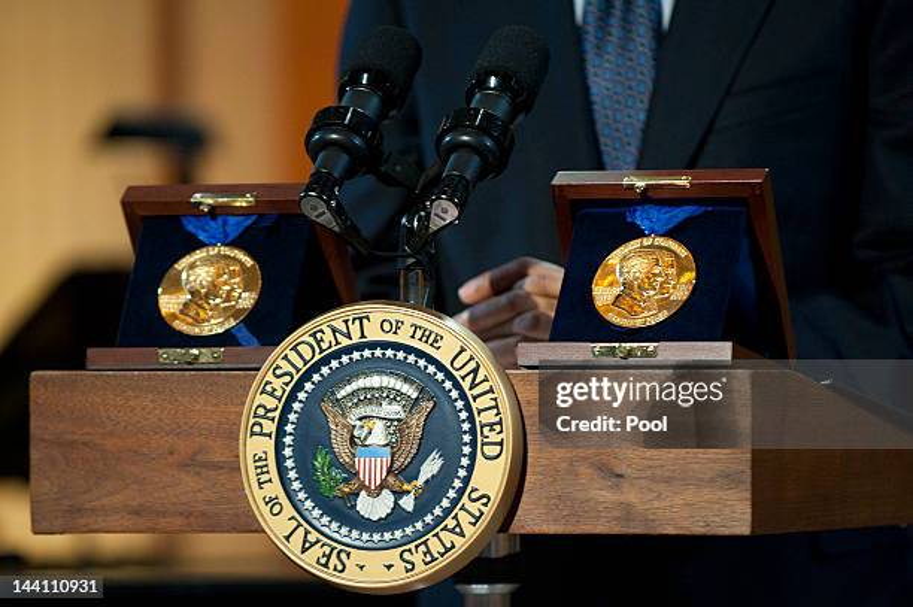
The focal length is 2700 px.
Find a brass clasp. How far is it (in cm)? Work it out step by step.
Position in the image: (655, 182)
Edges: (622, 184), (689, 181)
Apparent size = √((689 - 622)² + (184 - 181)²) = 67 px
True size ≈ 4.9 cm
Depth = focal length · true size / apparent size = 2700 · 4.9 / 67 = 197.5 cm
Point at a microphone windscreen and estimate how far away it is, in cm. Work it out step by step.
Position in the image: (390, 55)
Edges: (358, 46), (419, 63)
Apparent size = √((419 - 358)² + (63 - 46)²) = 63 px
True size ≈ 4.7 cm
Depth = focal length · true size / apparent size = 2700 · 4.7 / 63 = 201.4 cm
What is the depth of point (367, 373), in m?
1.85
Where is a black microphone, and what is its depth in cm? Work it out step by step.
Position in the image: (355, 124)
Edges: (319, 222), (397, 29)
Apparent size = √((397 - 319)² + (222 - 29)²) = 208 px
True size ≈ 14.9 cm
Depth = focal length · true size / apparent size = 2700 · 14.9 / 208 = 193.4 cm
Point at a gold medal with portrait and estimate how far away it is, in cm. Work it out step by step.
Position in the image: (643, 282)
Edges: (597, 309), (691, 255)
Apparent size = √((691 - 597)² + (309 - 255)²) = 108 px
True size ≈ 7.8 cm
Depth = focal length · true size / apparent size = 2700 · 7.8 / 108 = 195.0 cm
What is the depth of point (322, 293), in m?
2.08
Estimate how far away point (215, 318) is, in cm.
202.3
